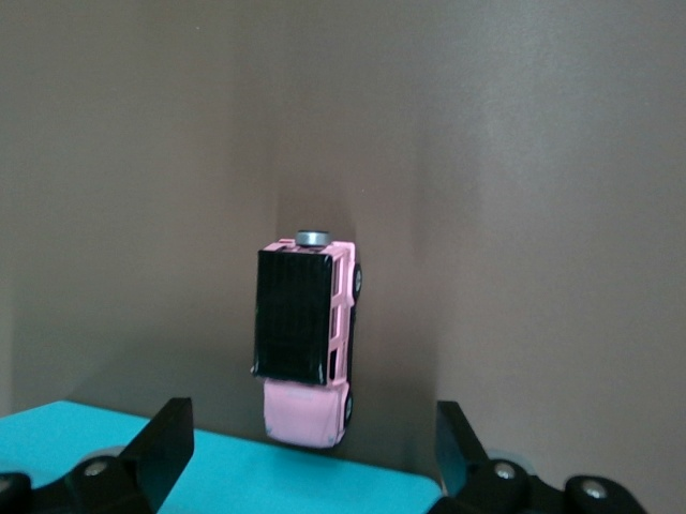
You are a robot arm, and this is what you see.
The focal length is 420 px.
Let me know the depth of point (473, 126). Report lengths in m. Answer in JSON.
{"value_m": 0.246}
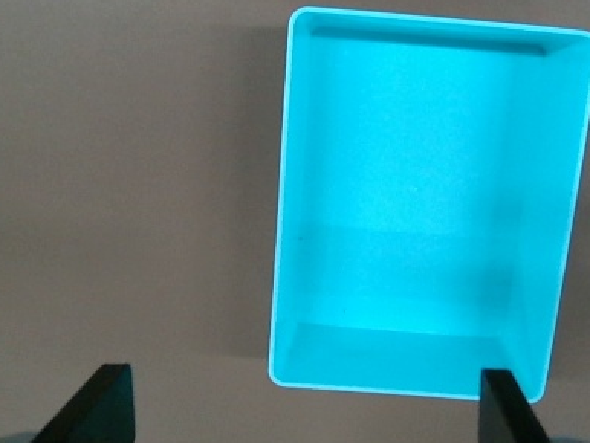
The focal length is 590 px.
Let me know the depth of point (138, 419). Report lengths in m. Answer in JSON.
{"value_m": 0.670}
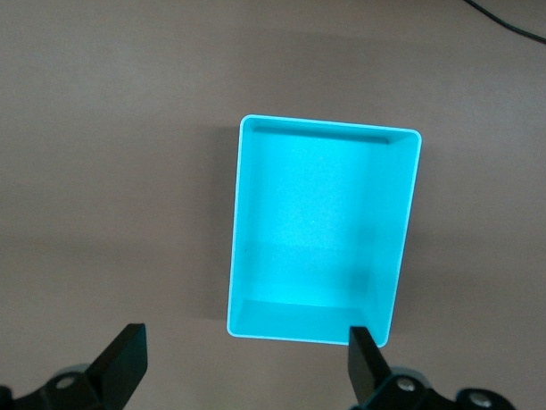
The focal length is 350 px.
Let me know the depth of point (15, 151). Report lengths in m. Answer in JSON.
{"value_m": 0.563}
